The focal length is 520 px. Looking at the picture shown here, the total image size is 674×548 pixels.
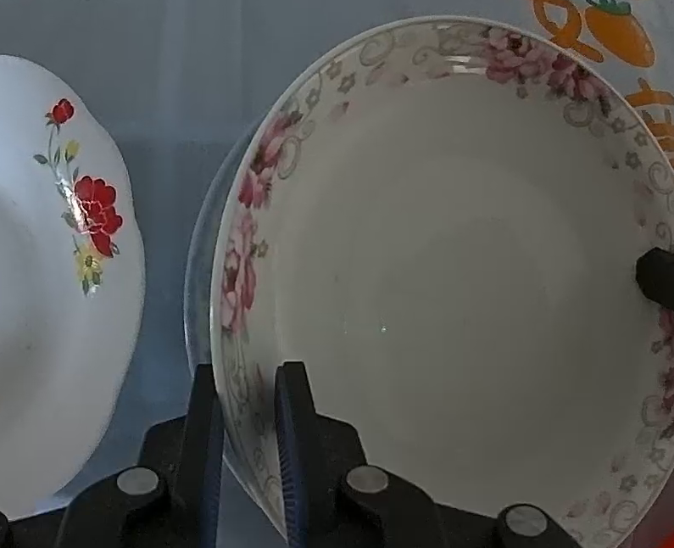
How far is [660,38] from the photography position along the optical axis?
0.27m

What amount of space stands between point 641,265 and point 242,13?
192 millimetres

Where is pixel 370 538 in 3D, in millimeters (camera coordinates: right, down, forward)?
(6, 40, 72)

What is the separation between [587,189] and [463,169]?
5.2 centimetres

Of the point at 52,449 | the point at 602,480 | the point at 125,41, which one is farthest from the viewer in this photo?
the point at 125,41

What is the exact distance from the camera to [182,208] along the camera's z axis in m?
0.18

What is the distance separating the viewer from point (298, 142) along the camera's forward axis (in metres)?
0.14

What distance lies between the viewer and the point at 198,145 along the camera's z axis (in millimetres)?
185

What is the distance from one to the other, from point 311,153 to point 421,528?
0.339ft

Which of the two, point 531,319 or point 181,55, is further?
point 181,55

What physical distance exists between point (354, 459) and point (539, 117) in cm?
13.5

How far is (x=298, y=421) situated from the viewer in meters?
0.10

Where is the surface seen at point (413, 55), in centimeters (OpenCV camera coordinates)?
(2.5, -6.5, 14.7)

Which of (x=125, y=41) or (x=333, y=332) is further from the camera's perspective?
(x=125, y=41)

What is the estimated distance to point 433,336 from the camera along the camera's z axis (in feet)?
0.53

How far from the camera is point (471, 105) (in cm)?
16.3

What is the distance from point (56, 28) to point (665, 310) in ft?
0.89

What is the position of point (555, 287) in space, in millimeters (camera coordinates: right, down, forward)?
(79, 6, 175)

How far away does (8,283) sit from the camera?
156 mm

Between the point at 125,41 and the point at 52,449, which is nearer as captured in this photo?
the point at 52,449

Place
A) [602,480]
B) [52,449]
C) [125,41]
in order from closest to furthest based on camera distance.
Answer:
[52,449], [602,480], [125,41]

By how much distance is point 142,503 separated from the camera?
0.07 metres

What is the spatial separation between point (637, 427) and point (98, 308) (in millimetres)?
186
